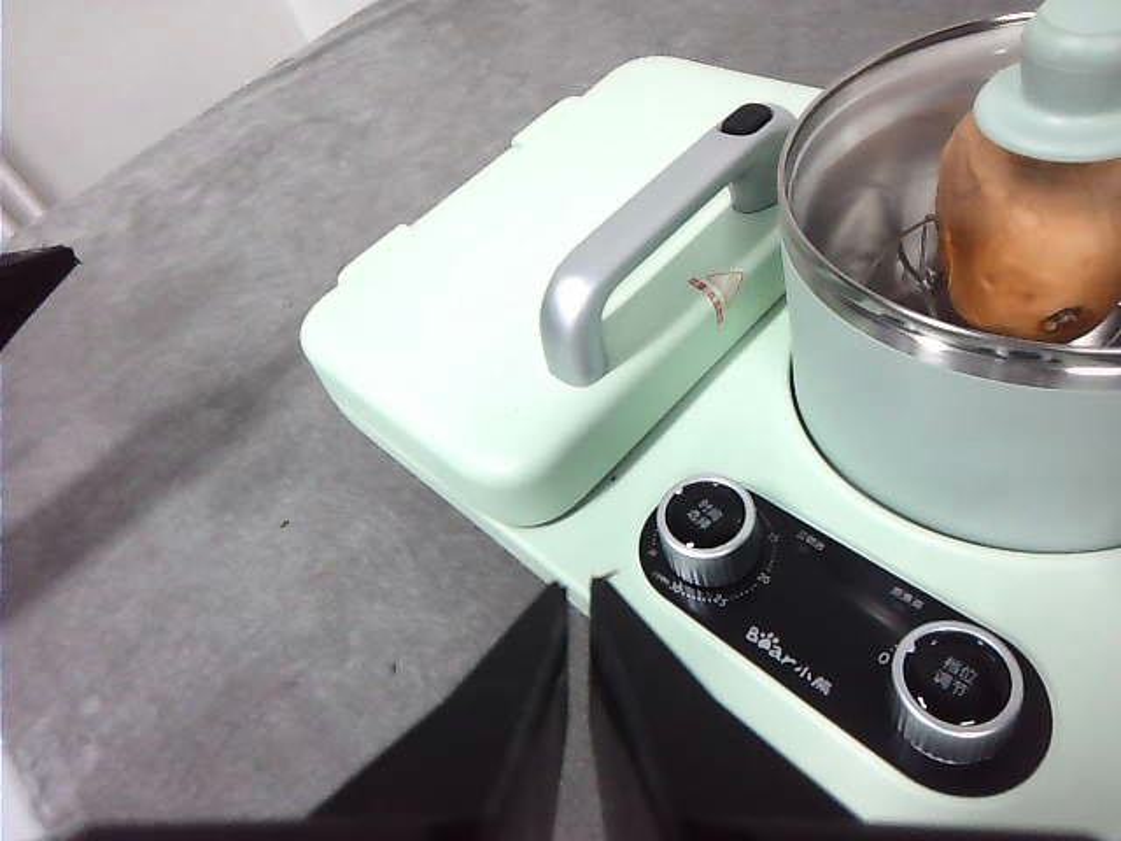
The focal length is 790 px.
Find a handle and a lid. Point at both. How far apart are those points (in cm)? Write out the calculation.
Handle: pixel (733, 156), depth ~ 29.6 cm
Lid: pixel (423, 342), depth ~ 33.1 cm
Gap in the image plane ~ 13.9 cm
Depth gap = 33.1 - 29.6 = 3.5 cm
Total distance = sqrt(gap in the image plane**2 + depth gap**2) = sqrt(13.9**2 + 3.5**2) = 14.3 cm
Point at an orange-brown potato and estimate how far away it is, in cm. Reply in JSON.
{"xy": [1029, 228], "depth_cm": 22.7}
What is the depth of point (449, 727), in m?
0.080
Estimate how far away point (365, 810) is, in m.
0.067
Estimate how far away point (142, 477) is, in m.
0.457
